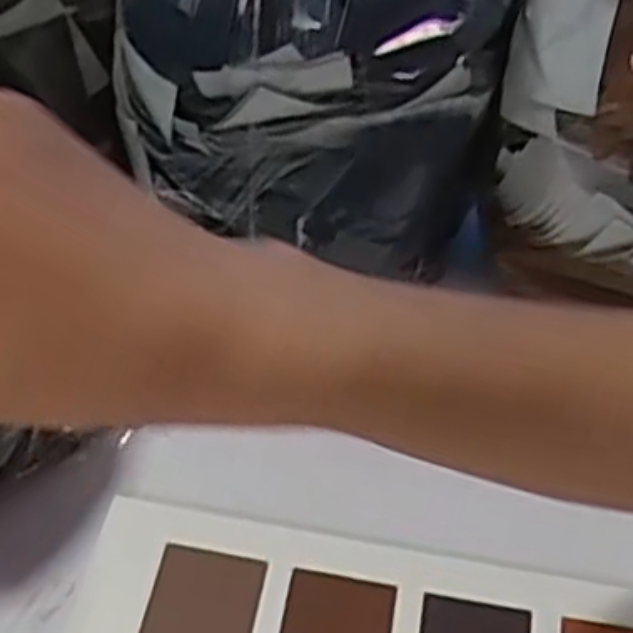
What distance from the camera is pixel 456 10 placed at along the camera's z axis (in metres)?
0.418

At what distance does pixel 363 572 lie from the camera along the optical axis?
1.499ft

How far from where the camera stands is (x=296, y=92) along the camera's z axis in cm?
40.9

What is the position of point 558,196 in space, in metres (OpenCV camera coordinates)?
(0.108, -0.054, 0.457)

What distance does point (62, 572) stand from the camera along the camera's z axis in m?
0.457

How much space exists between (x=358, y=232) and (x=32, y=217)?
40.2 centimetres

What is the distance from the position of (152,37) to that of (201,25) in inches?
1.56

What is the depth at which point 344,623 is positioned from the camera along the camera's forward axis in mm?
446

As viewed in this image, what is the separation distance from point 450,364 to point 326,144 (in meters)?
0.199

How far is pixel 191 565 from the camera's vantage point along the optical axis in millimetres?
457

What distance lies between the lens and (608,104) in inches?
16.30

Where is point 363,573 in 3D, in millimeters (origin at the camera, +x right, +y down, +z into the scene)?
(21, 116, 457)

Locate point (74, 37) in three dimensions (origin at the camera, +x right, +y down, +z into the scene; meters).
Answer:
(-0.117, -0.134, 0.487)

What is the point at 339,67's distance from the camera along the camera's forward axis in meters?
0.403

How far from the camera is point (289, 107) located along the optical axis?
417mm

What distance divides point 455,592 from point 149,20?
281 mm
